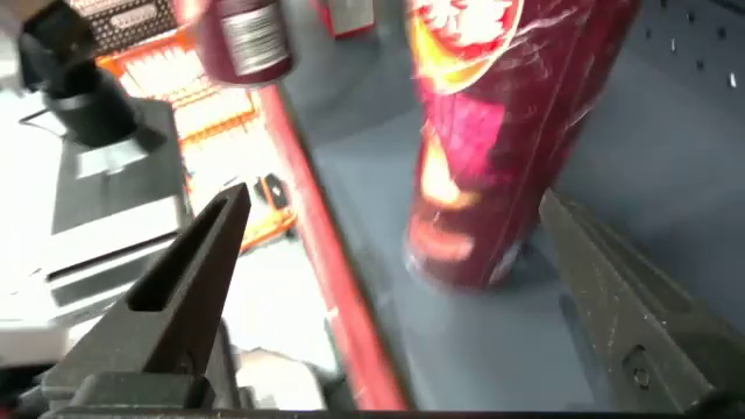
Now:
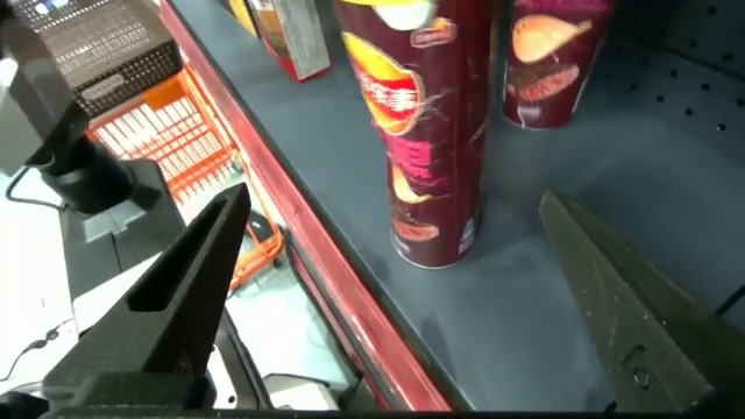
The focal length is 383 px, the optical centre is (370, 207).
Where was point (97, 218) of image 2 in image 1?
[93, 153]
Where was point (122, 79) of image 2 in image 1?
[155, 11]
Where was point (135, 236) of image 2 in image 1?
[131, 180]
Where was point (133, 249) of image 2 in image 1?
[125, 193]
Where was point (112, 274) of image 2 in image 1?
[98, 215]
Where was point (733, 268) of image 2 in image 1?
out of view
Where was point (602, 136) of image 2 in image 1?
[704, 161]
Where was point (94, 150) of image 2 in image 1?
[100, 79]
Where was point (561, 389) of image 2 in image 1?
out of view
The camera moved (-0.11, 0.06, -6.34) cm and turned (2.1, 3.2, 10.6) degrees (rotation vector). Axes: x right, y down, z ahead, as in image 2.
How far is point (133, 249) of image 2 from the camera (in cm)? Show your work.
In image 1: (125, 193)
Lens distortion: small
Corrected for the turn = (125, 193) rotated by (-2.1, -3.2, -10.6) degrees = (96, 256)
Parallax in x = 96 - 133 = -37 px
Pixels from centre = 96 - 370 = -274 px
Depth = (focal length * move right - pixels from centre * move ahead) / parallax = (383 * (-0.11) - (-274) * (-6.34)) / (-37) = (-42.13 - 1737.16) / (-37) = -1779.29 / (-37) = 48.1 cm
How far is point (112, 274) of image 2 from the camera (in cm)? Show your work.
In image 1: (98, 215)
Lens distortion: small
Corrected for the turn = (98, 215) rotated by (-2.1, -3.2, -10.6) degrees = (71, 284)
Parallax in x = 71 - 112 = -41 px
Pixels from centre = 71 - 370 = -299 px
Depth = (focal length * move right - pixels from centre * move ahead) / parallax = (383 * (-0.11) - (-299) * (-6.34)) / (-41) = (-42.13 - 1895.66) / (-41) = -1937.79 / (-41) = 47.3 cm
